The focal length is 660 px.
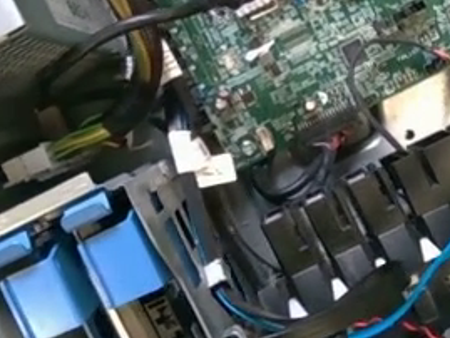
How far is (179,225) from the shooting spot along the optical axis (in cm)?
28.4

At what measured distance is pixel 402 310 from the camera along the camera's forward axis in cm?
25.3

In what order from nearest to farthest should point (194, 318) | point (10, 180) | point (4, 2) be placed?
point (4, 2) < point (194, 318) < point (10, 180)

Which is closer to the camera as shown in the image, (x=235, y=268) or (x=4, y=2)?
(x=4, y=2)

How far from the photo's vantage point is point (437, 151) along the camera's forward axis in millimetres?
280

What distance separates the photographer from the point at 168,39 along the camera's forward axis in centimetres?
35.2

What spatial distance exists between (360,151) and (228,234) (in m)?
0.09

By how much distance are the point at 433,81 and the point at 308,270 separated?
0.476 feet

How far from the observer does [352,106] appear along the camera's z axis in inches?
13.88

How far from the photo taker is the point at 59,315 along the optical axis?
23.2 centimetres

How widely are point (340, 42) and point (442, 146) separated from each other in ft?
0.32

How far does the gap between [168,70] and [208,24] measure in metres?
0.06

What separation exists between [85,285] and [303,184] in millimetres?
143

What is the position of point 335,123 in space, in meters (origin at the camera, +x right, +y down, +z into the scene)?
(0.059, -0.025, 0.352)

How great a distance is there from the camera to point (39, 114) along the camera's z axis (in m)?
0.34

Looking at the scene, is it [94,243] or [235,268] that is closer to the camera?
[94,243]

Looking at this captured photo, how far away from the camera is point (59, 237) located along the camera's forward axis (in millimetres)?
243

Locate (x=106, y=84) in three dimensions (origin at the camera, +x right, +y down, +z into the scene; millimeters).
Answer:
(-64, -45, 352)

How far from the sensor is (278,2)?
0.35 metres

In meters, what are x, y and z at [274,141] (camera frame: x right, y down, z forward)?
(0.027, -0.015, 0.361)

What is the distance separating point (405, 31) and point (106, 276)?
0.21 m

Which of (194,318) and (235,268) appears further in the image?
(235,268)

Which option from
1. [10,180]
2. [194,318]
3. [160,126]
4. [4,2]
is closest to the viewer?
[4,2]
